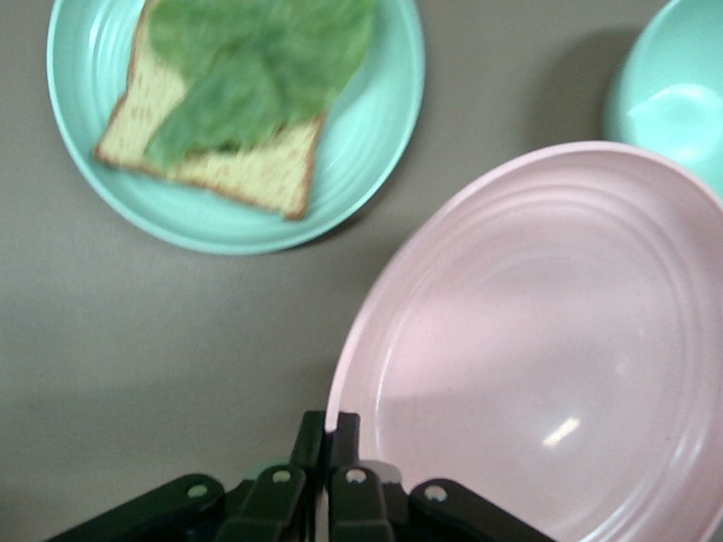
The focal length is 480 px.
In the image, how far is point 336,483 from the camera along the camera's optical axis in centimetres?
11.5

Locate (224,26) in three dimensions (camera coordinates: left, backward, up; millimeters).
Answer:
(72, -251, 128)

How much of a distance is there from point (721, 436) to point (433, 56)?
0.24 meters

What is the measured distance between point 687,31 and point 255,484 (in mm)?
311

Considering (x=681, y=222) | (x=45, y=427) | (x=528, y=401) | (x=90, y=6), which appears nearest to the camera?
(x=681, y=222)

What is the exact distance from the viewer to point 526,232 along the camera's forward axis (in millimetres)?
177

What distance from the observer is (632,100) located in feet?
0.90

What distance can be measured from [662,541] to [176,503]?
8.13 inches

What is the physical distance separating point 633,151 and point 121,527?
6.85 inches

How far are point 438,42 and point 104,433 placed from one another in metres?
0.31

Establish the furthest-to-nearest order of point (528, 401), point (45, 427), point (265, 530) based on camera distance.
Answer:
point (45, 427), point (528, 401), point (265, 530)

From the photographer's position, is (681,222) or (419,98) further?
(419,98)

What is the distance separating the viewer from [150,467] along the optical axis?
0.29m

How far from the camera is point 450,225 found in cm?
15.9

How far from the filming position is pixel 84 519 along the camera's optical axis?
285 mm

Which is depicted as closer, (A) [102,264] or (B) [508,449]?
(B) [508,449]

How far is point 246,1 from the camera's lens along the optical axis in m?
0.25

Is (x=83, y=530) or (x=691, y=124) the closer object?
(x=83, y=530)

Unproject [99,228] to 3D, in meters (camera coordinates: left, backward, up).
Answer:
(0.153, -0.279, 0.025)

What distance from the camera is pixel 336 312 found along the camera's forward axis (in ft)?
0.95

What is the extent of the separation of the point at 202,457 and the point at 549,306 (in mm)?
219

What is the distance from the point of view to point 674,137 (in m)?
0.28

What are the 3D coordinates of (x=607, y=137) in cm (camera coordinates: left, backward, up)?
(-14.2, -27.7, 7.7)
